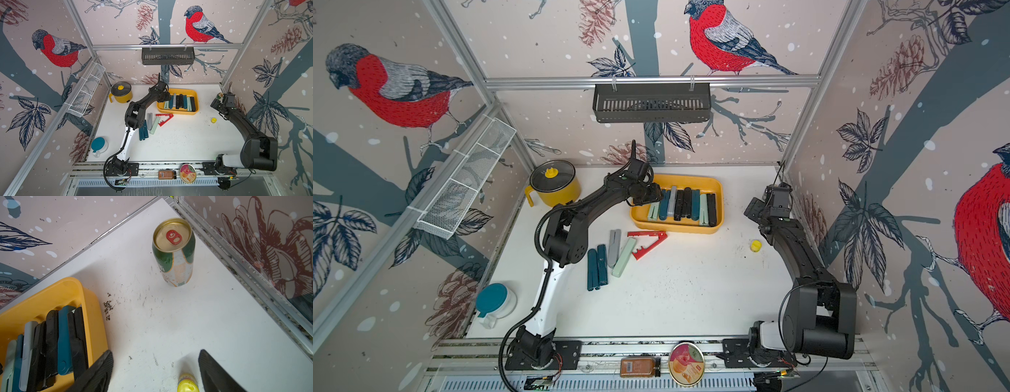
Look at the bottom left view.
Question: What's the approach distance from the fingertips to the small yellow bottle at (x=186, y=384)?
Answer: ~2.9cm

Question: How big is the sideways gap from the hand to the green can at (x=174, y=251), and which way?
Answer: right by 2.4cm

Question: Is the small yellow bottle at (x=186, y=384) located at the right of the gripper, in this picture?
Answer: yes

Question: How much left-right adjustment before the fingers are lined up with the box at (x=51, y=292)?
Answer: left by 24.5cm

Question: please estimate depth for the green can at (x=174, y=251)
Answer: ~14.6cm

Question: How much does the wrist need to advance for the fingertips to be even with the box at (x=51, y=292)?
Answer: ~16.2cm

